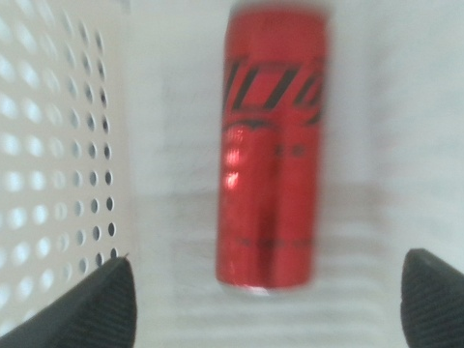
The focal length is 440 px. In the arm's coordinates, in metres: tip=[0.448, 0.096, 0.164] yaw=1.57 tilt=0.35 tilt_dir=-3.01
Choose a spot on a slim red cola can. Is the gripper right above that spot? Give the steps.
Slim red cola can: pixel (284, 199)
Going straight down, the gripper lands at: (272, 235)
Gap right in the picture: about 0.006 m
Gap up in the picture: about 0.017 m
Picture right, in the arm's axes = (cos(yaw), sin(yaw)) = (cos(1.57), sin(1.57)) = (0.001, 1.000)
Picture up, in the arm's axes = (-sin(yaw), cos(yaw)) = (-1.000, 0.001)
Move = gap right * picture right + gap up * picture up = 0.006 * (0.001, 1.000) + 0.017 * (-1.000, 0.001) = (-0.017, 0.006) m
Goal = tip + move = (0.448, 0.096) + (-0.017, 0.006) = (0.431, 0.102) m
Distance to move = sqrt((-0.017)^2 + 0.006^2) = 0.018 m
Lined up (within 0.02 m)? 0.018 < 0.02, so yes
